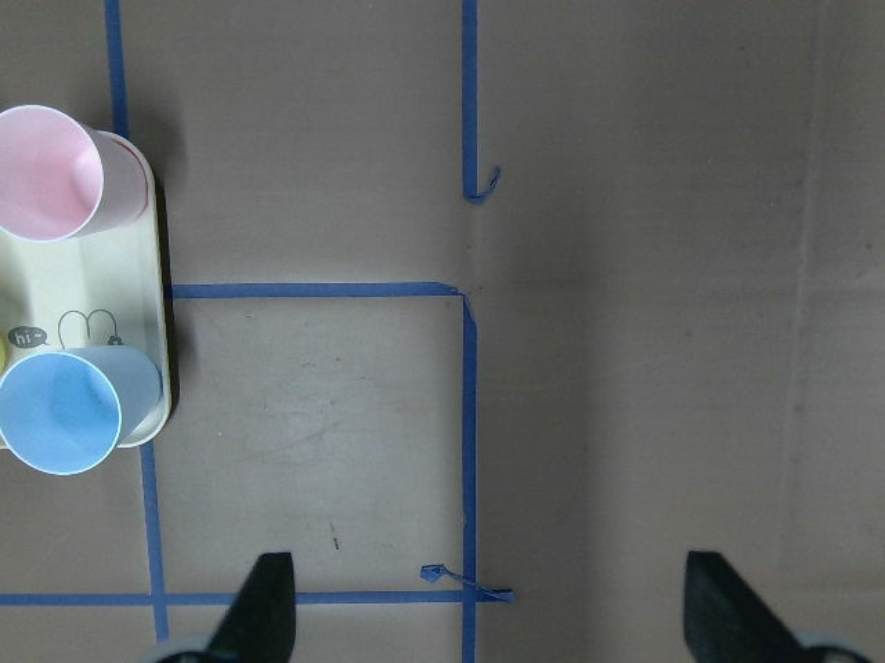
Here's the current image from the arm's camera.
If the gripper ignored the item closer to the image's bottom edge, which of the pink cup at column 72, row 183 or the blue cup at column 72, row 401 would it pick?
=> the pink cup
Sorting by position in the frame with the lowest in the image listed first, which of the pink cup at column 72, row 183 or the blue cup at column 72, row 401 comes first?
=> the blue cup
Sweeping sideways from the photo's centre, which direction gets you to the edge without ever passing the pink cup at column 72, row 183, right or left?
=> right
